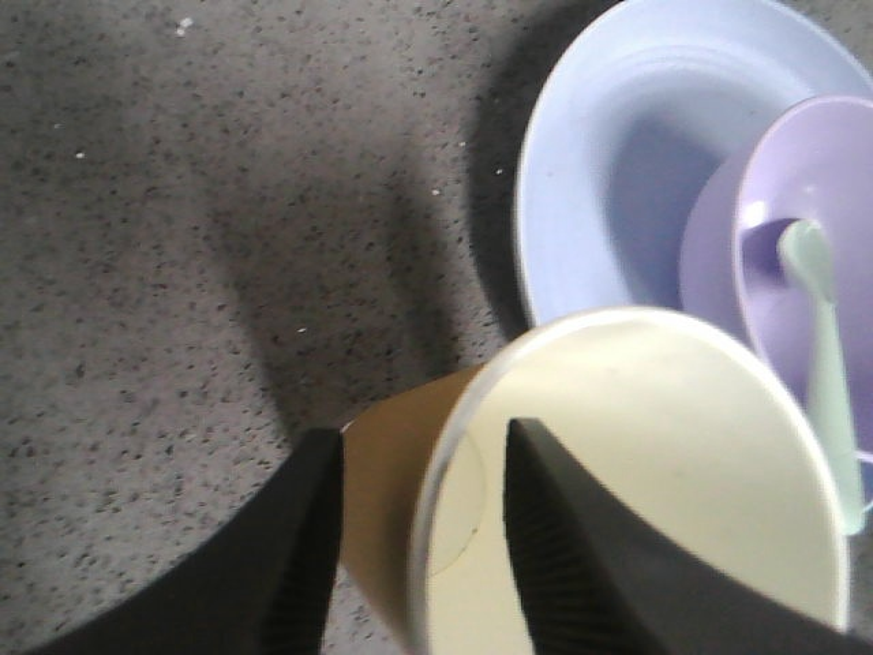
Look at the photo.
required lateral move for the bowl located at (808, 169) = right
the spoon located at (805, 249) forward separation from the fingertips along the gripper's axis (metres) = 0.175
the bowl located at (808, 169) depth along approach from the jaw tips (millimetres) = 186
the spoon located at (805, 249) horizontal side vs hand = right
